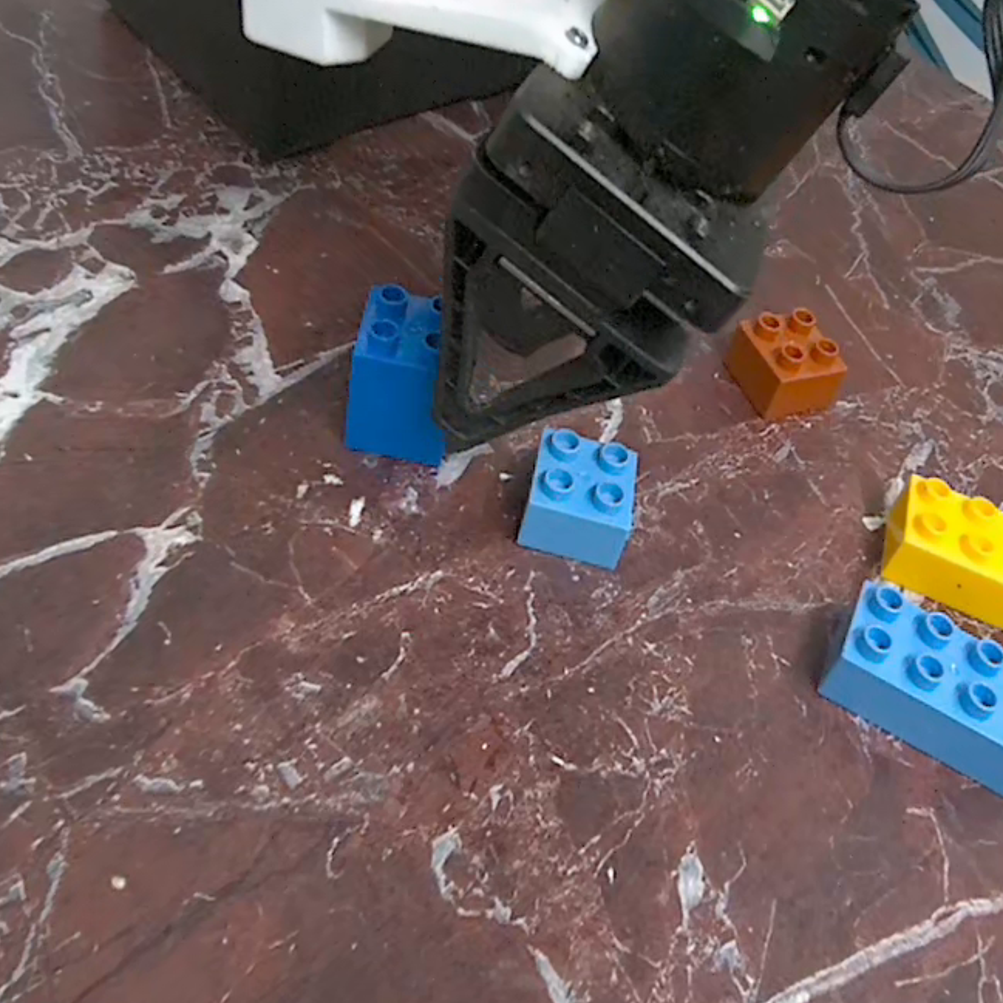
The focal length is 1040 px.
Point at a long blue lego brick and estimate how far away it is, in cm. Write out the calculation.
Location: (926, 682)
Endpoints: (918, 750), (978, 639)
Span in the image = sqrt((978 - 918)^2 + (750 - 639)^2) = 126 px
True span ≈ 3.6 cm
Depth = focal length * true span / span in the image = 1040 * 3.6 / 126 = 29.7 cm
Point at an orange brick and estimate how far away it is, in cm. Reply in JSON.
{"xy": [782, 360], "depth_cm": 38.1}
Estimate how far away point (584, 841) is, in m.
0.268
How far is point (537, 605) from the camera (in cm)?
31.3
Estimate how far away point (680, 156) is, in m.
0.235
